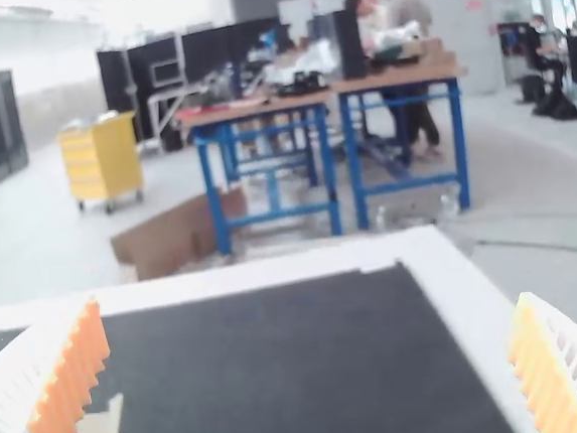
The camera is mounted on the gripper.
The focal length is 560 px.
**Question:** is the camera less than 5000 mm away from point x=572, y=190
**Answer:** Yep.

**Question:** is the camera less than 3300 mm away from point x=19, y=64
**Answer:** Nope.

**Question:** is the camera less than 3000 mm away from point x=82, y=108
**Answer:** Nope.

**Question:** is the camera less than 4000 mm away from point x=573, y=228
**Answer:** Yep.

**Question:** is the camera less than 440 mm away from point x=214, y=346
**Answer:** Nope.

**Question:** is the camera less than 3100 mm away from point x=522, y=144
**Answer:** Nope.

